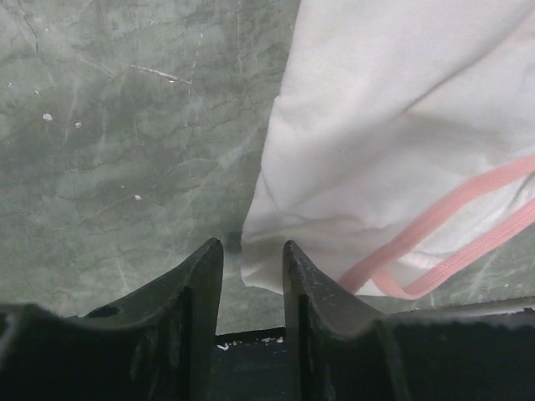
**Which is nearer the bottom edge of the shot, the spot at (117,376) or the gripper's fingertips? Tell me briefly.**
The spot at (117,376) is closer to the bottom edge than the gripper's fingertips.

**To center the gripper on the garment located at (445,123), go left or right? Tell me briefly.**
Confirmed: right.

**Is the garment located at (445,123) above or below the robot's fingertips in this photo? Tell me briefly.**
In the photo, the garment located at (445,123) is above the robot's fingertips.

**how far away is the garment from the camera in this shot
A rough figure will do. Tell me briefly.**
5 inches or so.

